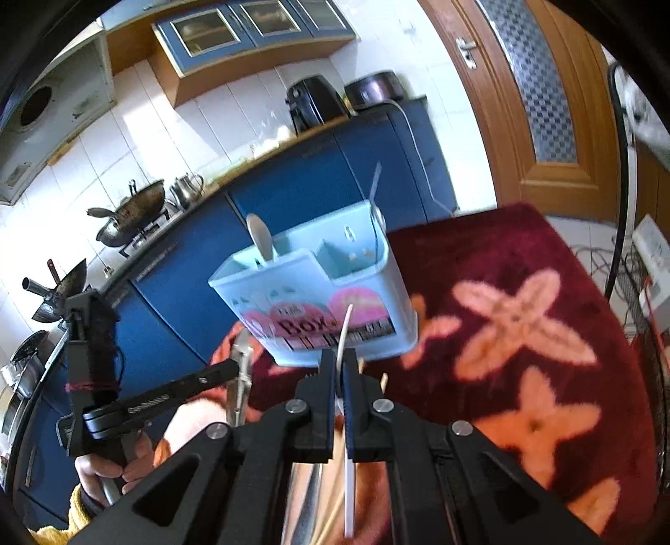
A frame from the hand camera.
Find the depth of the light blue utensil box at 318,285. Measure in cm. Tell me briefly. Answer: I'd say 21.9 cm.
Could you check which is nearer to the camera, the white spoon at 261,241 or point 341,198? Tell me briefly. Answer: It's the white spoon at 261,241.
What is the distance between the camera and the metal handle at 374,183 (cm)? Tell me briefly. Answer: The depth is 103.0 cm.
Quick check: how far is the metal handle at 374,183 from the light blue utensil box at 318,285 (cm)? Tell me briefly. Answer: About 94.9 cm.
Along the viewing direction, how far away is the red floral cloth at 524,293 (cm)? Tell me briefly. Answer: 22.7 cm.
Of point 502,365 and point 262,382, which sits deeper in the scene? Tell me briefly. Answer: Point 262,382 lies farther out.
Is point 148,385 nearer to the point the photo was taken from than point 174,129? Write 1 for yes and 0 for no. Answer: 1
